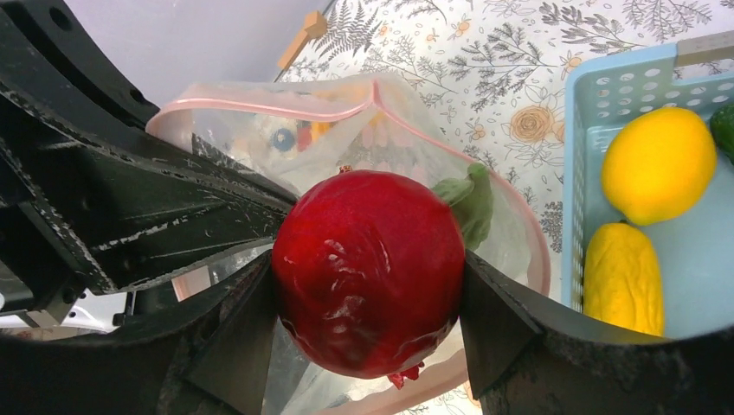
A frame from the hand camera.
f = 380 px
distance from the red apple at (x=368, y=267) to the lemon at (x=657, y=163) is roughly 9.9 inches
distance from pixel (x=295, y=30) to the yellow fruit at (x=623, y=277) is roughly 24.4 inches
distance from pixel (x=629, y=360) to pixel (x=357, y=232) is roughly 2.8 inches
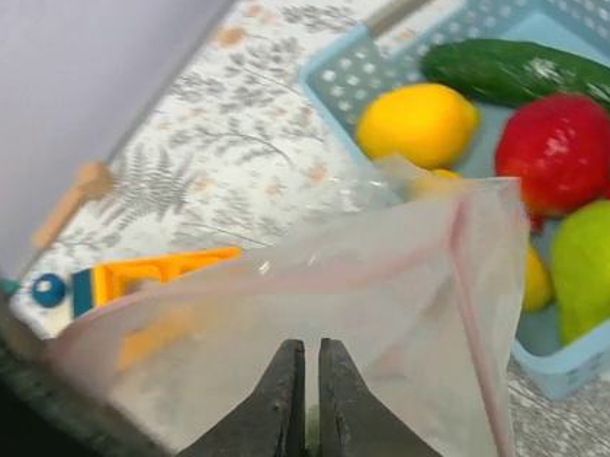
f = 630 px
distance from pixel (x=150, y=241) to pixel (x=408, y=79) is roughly 10.4 inches
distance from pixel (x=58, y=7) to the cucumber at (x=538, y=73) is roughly 18.8 inches
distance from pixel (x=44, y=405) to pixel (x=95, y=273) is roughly 16.7 inches
